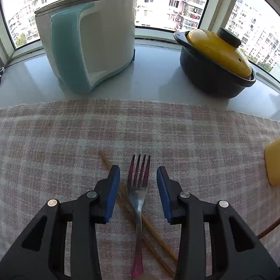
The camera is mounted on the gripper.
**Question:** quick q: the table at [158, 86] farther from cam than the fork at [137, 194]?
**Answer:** yes

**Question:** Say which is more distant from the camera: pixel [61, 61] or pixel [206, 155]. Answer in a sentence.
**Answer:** Of pixel [61, 61] and pixel [206, 155], the more remote from the camera is pixel [206, 155].

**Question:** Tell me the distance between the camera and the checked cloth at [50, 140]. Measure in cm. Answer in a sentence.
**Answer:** The camera's distance to the checked cloth at [50, 140] comes out to 15.6 cm.

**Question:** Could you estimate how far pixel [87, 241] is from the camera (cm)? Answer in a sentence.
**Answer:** The picture puts pixel [87, 241] at a depth of 4.4 cm.

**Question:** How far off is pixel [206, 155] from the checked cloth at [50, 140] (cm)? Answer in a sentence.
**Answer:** The vector from the checked cloth at [50, 140] to pixel [206, 155] has a length of 22.0 cm.

